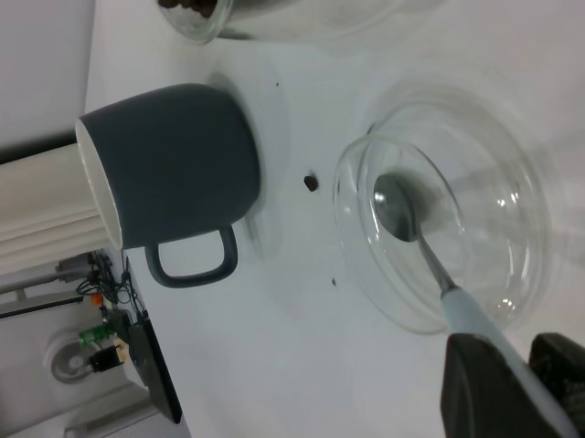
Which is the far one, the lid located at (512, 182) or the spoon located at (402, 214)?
The spoon.
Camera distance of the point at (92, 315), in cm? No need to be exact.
289 cm.
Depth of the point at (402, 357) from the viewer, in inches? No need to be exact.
10 in.
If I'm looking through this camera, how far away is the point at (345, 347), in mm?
306 mm.
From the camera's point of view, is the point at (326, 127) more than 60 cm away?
No.
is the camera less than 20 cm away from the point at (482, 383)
Yes.
